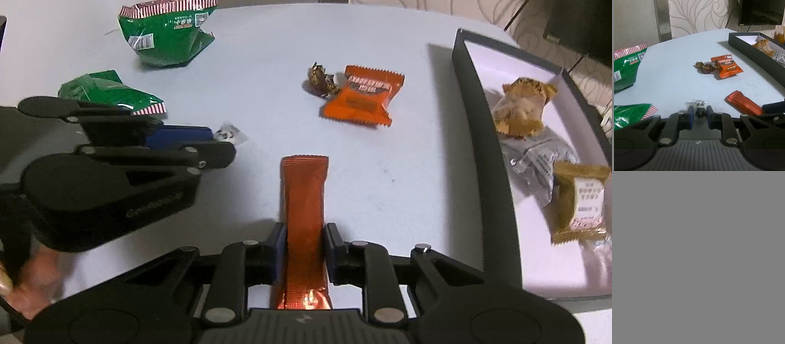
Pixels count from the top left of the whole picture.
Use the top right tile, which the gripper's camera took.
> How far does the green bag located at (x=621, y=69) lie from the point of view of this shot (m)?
That's 0.157 m.
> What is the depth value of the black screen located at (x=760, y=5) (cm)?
59.7 cm from the camera.
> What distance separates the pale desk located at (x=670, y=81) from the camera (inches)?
About 9.0 in.
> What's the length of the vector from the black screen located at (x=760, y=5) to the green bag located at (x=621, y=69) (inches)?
approx 37.1 in
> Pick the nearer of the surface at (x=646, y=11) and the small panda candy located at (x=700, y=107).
The small panda candy located at (x=700, y=107), I think.
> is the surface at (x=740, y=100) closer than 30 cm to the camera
yes
